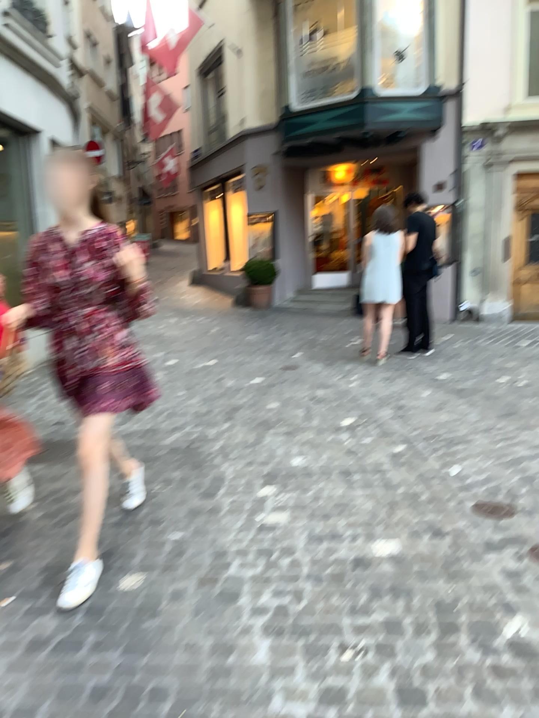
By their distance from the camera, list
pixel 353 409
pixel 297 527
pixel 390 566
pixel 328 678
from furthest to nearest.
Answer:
pixel 353 409 > pixel 297 527 > pixel 390 566 > pixel 328 678

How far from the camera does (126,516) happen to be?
294cm

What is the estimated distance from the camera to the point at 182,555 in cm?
256

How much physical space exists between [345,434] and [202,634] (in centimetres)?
220

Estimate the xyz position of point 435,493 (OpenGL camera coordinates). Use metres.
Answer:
(0.86, -0.73, -3.09)

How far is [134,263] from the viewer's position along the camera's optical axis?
98.7 inches

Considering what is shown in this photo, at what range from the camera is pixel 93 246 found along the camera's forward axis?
2516 millimetres

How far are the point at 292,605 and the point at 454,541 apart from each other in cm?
83

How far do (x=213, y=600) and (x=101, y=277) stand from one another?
53.7 inches

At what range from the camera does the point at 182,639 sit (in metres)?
2.02

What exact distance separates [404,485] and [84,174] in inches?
86.6

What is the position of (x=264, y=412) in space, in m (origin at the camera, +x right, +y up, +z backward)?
(-0.03, -0.47, -4.60)

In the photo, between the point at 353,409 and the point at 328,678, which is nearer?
the point at 328,678

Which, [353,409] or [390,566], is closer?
[390,566]

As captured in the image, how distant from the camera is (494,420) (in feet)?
13.9

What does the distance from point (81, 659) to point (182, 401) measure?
118 inches

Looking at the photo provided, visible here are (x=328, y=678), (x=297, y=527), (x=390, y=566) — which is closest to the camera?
(x=328, y=678)

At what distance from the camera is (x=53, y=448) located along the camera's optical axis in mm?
3729

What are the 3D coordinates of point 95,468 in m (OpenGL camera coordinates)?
(-0.78, -0.53, -2.70)

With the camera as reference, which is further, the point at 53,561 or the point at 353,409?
the point at 353,409

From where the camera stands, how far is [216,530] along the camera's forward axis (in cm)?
278

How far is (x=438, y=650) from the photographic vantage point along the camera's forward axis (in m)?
1.94

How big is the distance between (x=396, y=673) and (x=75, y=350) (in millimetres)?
1744
